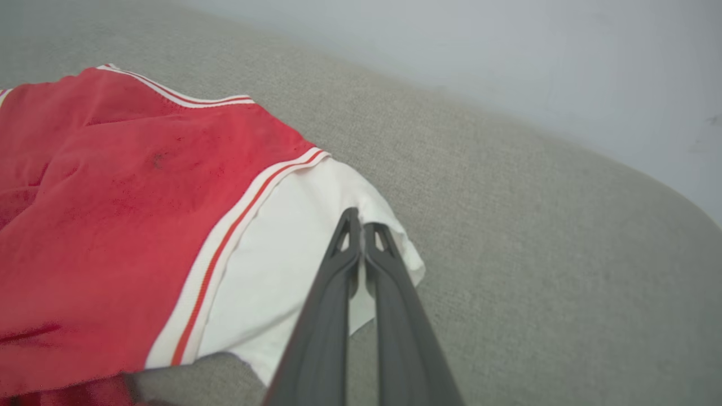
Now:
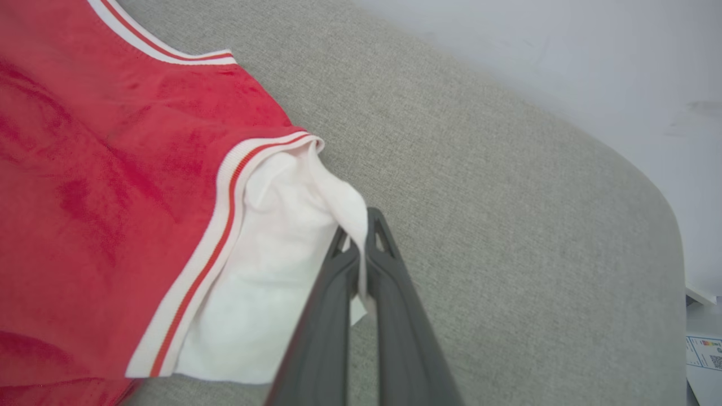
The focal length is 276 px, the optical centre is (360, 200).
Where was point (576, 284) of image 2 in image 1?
[628, 308]
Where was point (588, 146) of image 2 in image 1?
[612, 170]
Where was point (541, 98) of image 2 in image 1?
[556, 131]
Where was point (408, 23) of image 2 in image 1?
[419, 81]
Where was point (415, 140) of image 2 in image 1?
[441, 179]
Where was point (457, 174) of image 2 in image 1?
[485, 207]
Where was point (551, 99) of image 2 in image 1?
[566, 131]
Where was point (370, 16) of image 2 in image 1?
[387, 79]
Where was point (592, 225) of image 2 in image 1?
[632, 246]
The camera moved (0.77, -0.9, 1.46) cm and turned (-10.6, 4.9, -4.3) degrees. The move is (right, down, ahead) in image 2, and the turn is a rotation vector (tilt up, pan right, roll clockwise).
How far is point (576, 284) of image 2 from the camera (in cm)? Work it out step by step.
Same point in image 1: (628, 308)
Lens distortion: too large to triangulate
Estimated depth ≈ 19.9 cm
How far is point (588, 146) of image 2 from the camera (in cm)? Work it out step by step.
Same point in image 1: (612, 170)
Lens distortion: too large to triangulate
Estimated depth ≈ 26.9 cm
